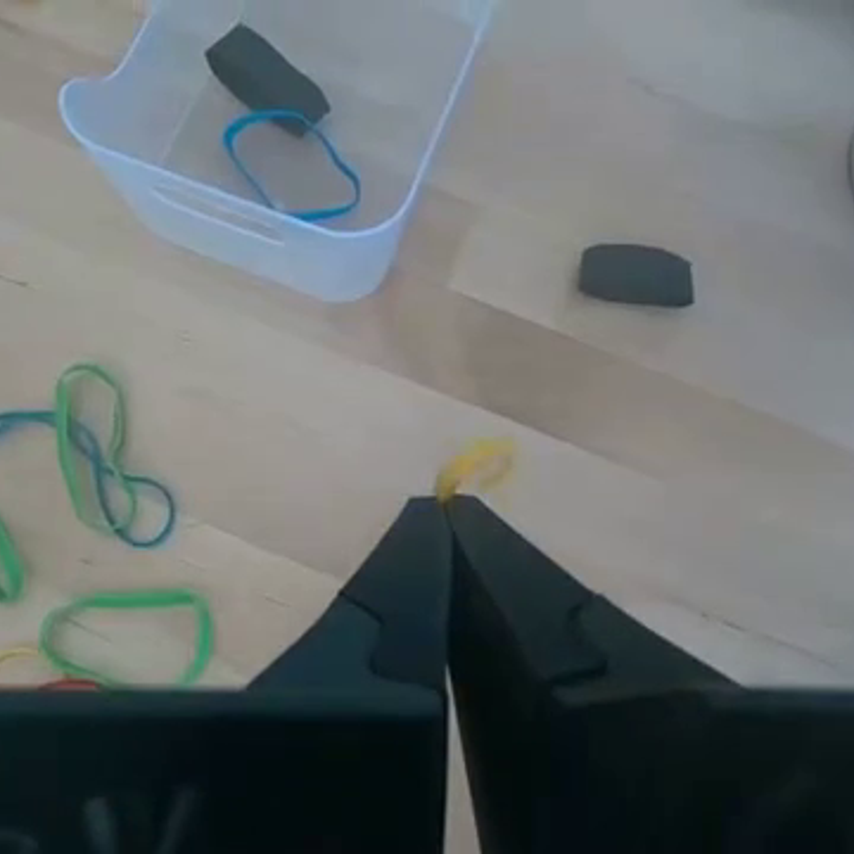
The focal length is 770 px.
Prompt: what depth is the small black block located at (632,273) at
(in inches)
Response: approximately 13.7 in

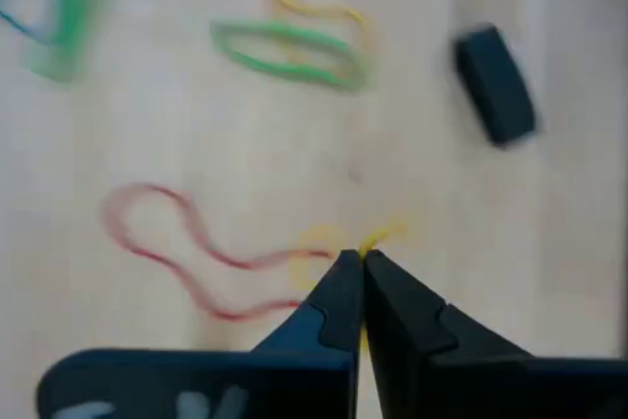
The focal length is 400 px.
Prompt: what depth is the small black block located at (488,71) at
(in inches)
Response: approximately 7.5 in

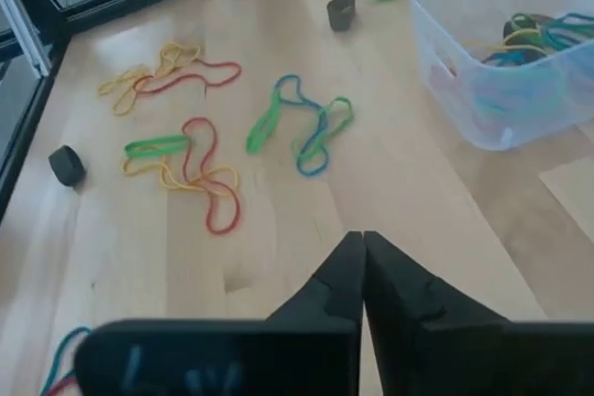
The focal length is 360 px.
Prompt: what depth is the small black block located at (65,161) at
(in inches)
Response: approximately 14.3 in

